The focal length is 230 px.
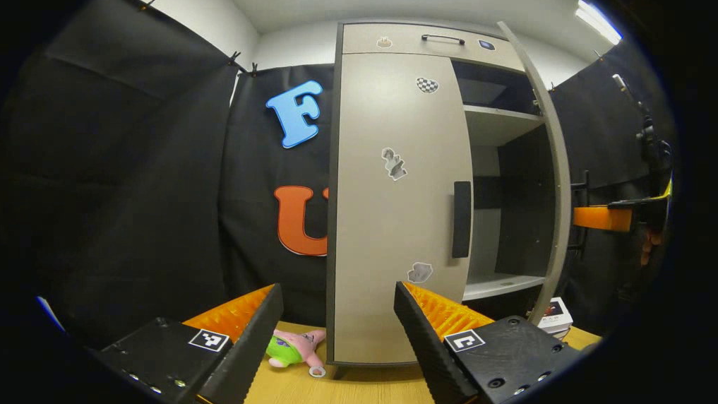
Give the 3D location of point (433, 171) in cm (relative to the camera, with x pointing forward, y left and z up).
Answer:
(36.1, -12.5, 5.5)

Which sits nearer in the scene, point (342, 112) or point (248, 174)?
point (342, 112)

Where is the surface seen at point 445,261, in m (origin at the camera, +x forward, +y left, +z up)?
(0.356, -0.148, -0.117)

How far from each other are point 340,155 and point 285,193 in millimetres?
470

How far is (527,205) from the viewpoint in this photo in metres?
0.47

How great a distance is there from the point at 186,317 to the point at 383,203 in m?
0.73

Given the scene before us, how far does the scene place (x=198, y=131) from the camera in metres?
0.59

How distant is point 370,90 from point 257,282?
32.10 inches

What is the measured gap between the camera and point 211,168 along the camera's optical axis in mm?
669

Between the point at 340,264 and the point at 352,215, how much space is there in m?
0.10

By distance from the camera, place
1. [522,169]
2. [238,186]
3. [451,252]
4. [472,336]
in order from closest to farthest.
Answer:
[472,336] → [451,252] → [522,169] → [238,186]

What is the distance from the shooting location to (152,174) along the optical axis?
1.412 ft

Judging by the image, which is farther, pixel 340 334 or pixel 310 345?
pixel 310 345

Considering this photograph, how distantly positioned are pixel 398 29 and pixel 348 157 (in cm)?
40.0

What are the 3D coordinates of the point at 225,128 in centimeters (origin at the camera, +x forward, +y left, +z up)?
(76.0, 54.3, 33.3)

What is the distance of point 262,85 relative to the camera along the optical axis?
0.81 metres

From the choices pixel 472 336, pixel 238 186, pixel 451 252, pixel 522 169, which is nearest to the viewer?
pixel 472 336

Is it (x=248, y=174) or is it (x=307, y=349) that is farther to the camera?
(x=248, y=174)

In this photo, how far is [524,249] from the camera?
0.47 metres

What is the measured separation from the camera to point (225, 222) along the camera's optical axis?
75.3cm

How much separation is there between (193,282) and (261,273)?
270mm

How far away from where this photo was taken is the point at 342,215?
364mm

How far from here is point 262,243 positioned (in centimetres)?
76.1
